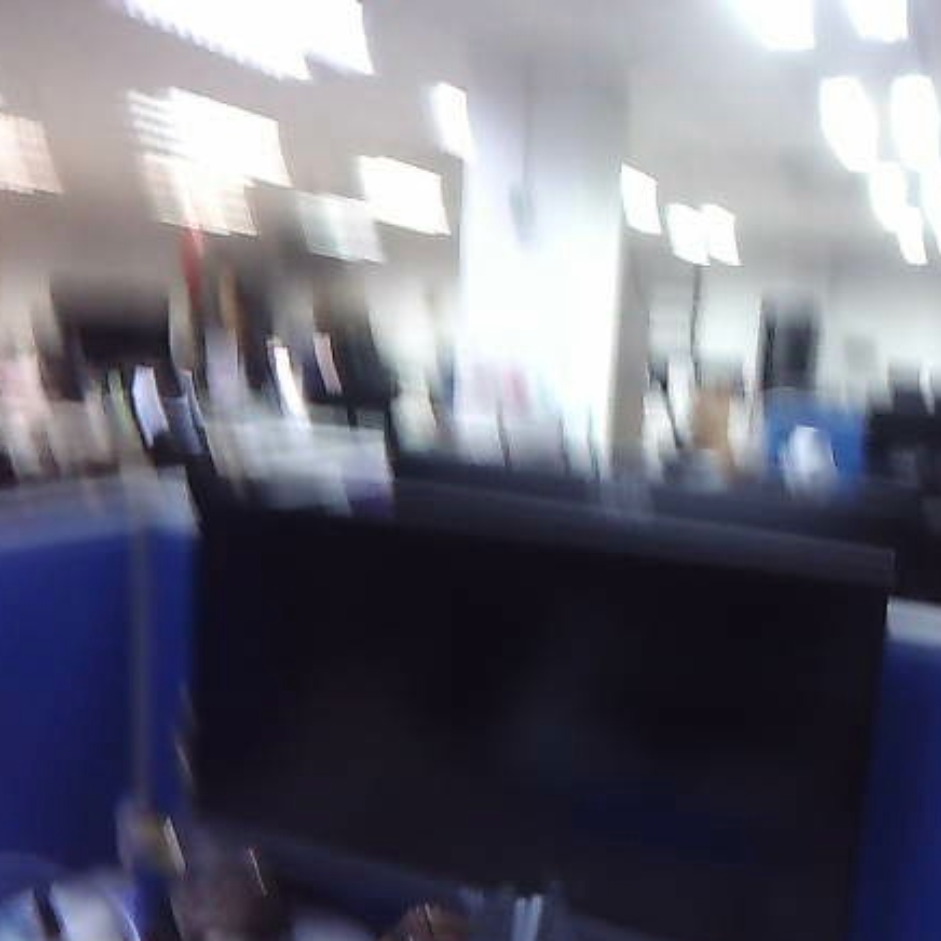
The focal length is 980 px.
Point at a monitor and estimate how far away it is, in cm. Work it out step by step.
Location: (544, 724)
Endpoints: (501, 881), (557, 504)
Apparent size = √((557 - 501)² + (881 - 504)²) = 381 px
Physical size ≈ 33.0 cm
Distance from the camera = focal length × physical size / apparent size = 980 × 33.0 / 381 = 84.9 cm
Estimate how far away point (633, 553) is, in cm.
74.6
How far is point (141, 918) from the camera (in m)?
1.040
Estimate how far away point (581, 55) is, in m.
4.533
